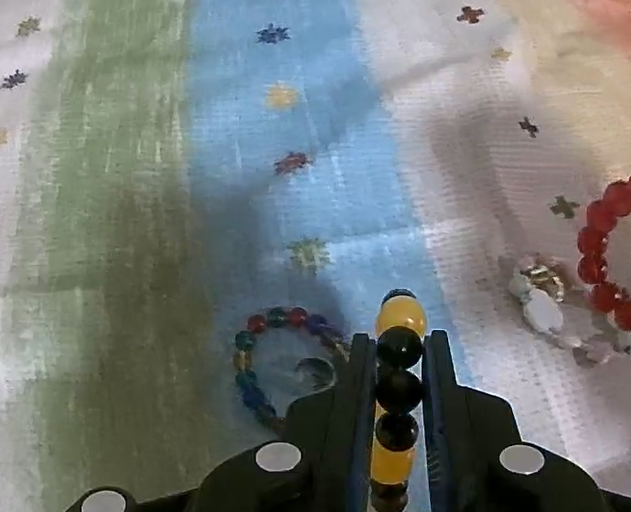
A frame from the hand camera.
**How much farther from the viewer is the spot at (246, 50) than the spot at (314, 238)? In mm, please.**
73

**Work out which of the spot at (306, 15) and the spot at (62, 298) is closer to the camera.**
spot at (62, 298)

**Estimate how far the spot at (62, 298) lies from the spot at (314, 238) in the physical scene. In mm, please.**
133

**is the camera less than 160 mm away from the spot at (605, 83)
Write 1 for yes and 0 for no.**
0

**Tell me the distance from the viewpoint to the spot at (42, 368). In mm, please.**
247

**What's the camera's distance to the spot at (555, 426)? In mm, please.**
227

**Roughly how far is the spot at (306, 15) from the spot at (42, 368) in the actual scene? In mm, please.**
285

